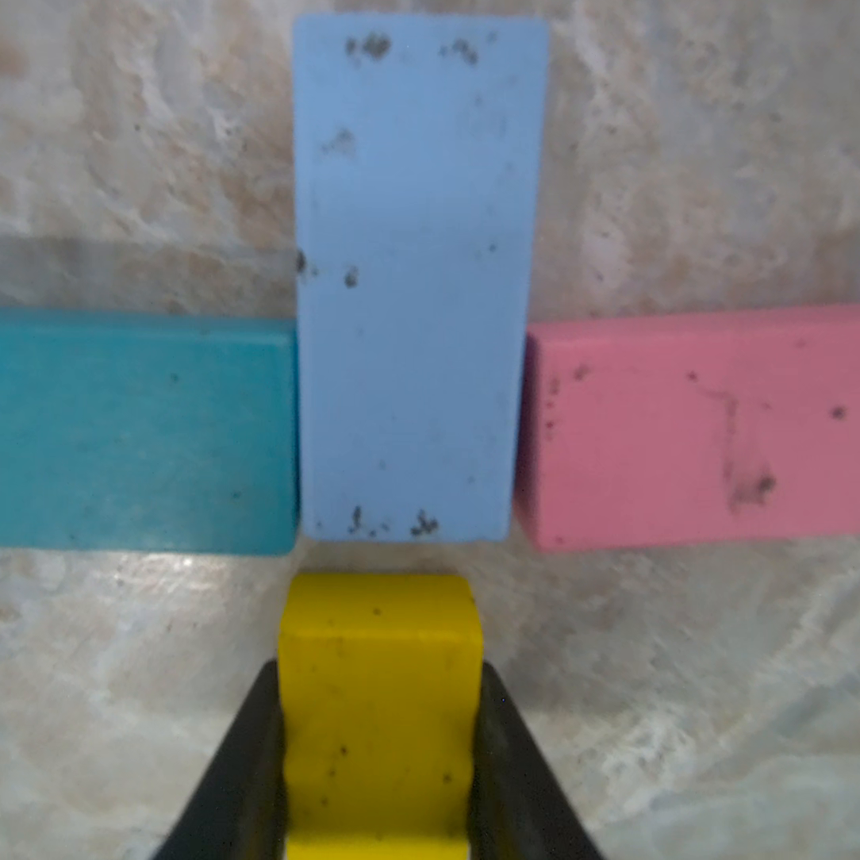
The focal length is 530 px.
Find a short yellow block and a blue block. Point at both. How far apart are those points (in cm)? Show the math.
Short yellow block: pixel (380, 704), depth ≈ 7.8 cm
Blue block: pixel (418, 275), depth ≈ 6.7 cm
Gap across the image ≈ 5.6 cm
Depth gap = 7.8 - 6.7 = 1.1 cm
Total distance = √(gap across the image² + depth gap²) = √(5.6² + 1.1²) = 5.7 cm
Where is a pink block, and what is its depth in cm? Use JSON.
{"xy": [761, 422], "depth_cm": 7.1}
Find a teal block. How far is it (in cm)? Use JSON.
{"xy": [69, 426], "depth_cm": 7.0}
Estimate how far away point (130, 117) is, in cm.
7.4
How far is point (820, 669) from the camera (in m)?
0.099
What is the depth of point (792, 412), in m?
0.071
